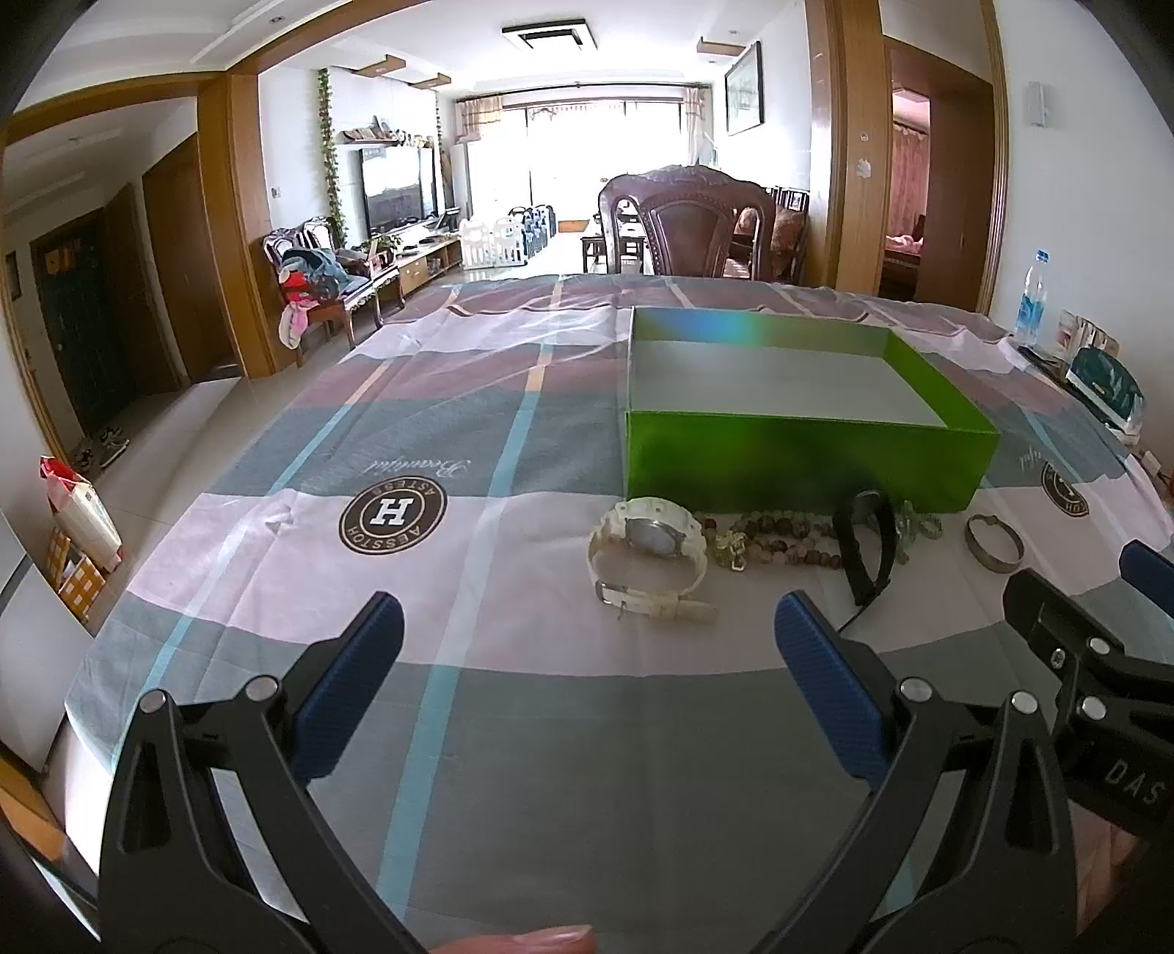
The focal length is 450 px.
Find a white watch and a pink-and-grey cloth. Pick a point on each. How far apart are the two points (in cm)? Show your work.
White watch: pixel (654, 525), depth ≈ 23.5 cm
Pink-and-grey cloth: pixel (552, 759), depth ≈ 16.2 cm
Gap across the image ≈ 10.6 cm
Depth gap = 23.5 − 16.2 = 7.3 cm
Total distance = √(gap across the image² + depth gap²) = √(10.6² + 7.3²) = 12.9 cm
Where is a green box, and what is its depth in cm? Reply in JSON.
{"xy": [919, 435], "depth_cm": 22.6}
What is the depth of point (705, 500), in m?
0.275
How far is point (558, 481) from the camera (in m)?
0.314
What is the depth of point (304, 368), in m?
2.605
